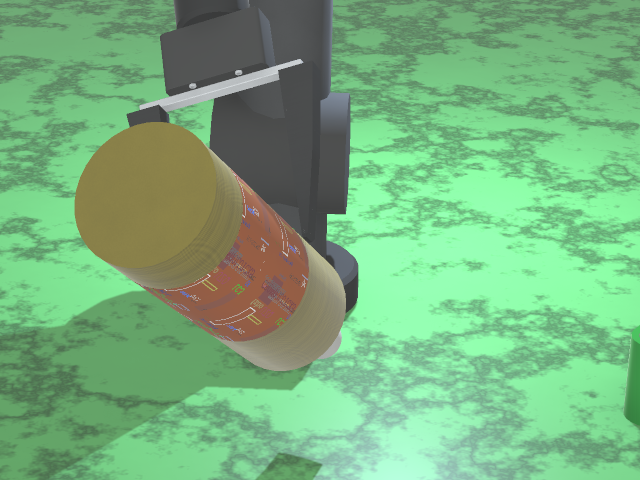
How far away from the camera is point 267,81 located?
107.5cm

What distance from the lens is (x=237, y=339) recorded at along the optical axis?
1011mm

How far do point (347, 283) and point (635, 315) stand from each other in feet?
0.82

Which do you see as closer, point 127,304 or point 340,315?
point 340,315

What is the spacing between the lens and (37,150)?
67.94 inches

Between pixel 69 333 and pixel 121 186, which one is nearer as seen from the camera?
pixel 121 186

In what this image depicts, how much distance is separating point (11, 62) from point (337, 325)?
1078 mm

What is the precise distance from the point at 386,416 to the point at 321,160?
221 mm

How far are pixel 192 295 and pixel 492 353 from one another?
430 mm

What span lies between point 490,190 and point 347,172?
1.084 ft

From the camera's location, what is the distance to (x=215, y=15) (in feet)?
3.56

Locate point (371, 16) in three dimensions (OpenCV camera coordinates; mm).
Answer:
(74, -320, 2266)

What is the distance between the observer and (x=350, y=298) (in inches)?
53.20

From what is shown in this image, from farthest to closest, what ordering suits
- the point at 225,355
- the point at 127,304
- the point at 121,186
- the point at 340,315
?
the point at 127,304 > the point at 225,355 > the point at 340,315 > the point at 121,186

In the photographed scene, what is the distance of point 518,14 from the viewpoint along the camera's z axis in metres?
2.29

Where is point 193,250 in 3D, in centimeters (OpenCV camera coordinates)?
(-7.0, 0.6, 87.9)

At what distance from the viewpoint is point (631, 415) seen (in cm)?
118.9

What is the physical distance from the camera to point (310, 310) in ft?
3.37

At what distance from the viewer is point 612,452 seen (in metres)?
1.15

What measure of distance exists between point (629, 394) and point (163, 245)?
45.9 centimetres

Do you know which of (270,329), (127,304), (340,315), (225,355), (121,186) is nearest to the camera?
(121,186)

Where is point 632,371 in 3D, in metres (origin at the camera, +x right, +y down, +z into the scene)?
(0.233, 0.098, 1.178)

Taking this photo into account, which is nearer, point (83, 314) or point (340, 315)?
point (340, 315)
